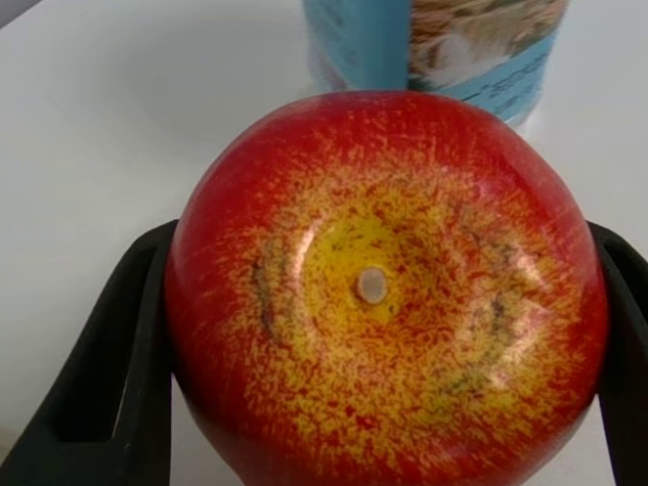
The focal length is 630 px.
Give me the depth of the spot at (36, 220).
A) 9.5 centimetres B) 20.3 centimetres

B)

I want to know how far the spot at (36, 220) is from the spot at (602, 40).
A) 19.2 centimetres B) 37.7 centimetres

A)

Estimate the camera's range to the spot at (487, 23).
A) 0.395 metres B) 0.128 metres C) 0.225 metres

B)

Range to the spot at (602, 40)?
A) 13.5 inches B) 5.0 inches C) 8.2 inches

C)

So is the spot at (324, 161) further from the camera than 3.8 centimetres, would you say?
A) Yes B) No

A)

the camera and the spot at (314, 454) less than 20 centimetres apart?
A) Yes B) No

A)

